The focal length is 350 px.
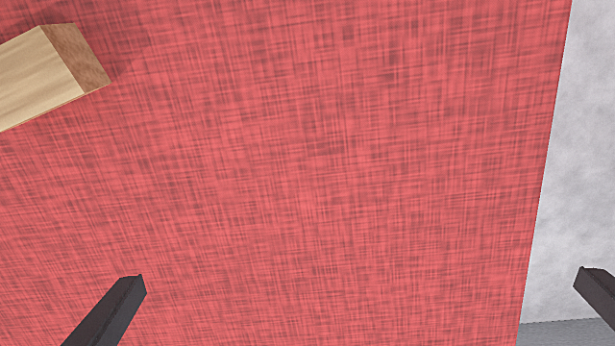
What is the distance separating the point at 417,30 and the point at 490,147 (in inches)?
2.85

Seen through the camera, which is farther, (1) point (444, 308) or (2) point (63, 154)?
(1) point (444, 308)

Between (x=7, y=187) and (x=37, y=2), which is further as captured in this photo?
(x=7, y=187)

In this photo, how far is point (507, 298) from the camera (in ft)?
0.75

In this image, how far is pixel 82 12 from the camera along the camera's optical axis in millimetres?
160

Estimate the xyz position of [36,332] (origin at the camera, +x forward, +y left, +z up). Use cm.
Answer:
(24.9, 19.1, -11.2)

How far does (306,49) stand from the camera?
165mm

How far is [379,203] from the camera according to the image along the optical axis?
20.0 centimetres

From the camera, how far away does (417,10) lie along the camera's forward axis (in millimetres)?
157

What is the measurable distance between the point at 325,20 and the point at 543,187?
965mm

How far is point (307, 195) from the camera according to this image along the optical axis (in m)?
0.20

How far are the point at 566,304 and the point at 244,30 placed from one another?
51.54 inches

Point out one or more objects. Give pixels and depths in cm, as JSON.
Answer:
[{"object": "block", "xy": [45, 72], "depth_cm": 14.9}]

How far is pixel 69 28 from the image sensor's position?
15.8cm

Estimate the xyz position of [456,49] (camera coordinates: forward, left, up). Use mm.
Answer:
(164, -69, 57)

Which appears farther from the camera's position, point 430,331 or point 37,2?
point 430,331

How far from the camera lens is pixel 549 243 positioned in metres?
0.98

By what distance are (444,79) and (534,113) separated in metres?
0.05
